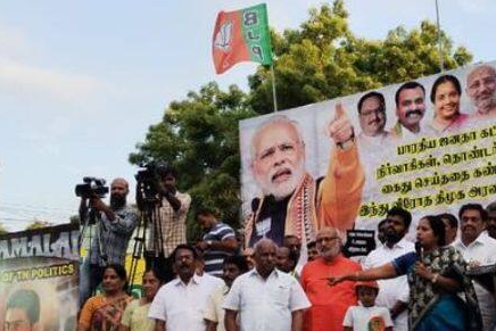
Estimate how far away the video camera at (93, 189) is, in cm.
752.3
